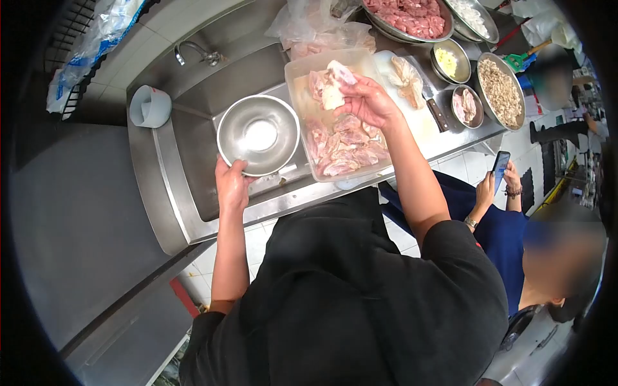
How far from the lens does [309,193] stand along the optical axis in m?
0.618

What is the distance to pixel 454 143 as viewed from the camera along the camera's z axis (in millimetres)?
562

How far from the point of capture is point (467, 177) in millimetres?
1316

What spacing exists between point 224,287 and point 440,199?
48.4 cm

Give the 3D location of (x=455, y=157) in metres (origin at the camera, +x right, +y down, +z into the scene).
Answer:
(1.229, -0.251, 1.366)

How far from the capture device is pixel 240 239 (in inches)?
15.37

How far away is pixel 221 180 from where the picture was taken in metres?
0.362

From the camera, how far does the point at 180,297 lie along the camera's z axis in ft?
4.959

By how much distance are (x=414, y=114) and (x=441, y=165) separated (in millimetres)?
1078

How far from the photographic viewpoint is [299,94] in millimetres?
537

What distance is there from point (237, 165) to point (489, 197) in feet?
2.237

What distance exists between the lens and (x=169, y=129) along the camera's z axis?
60.4 cm

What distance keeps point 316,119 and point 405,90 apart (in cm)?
30.2

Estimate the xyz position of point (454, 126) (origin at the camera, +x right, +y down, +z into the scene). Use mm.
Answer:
(506, -213, 544)

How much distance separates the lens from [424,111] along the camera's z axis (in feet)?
1.759

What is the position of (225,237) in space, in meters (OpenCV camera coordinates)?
(-0.174, 0.104, 0.364)

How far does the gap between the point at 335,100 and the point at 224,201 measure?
0.291 meters
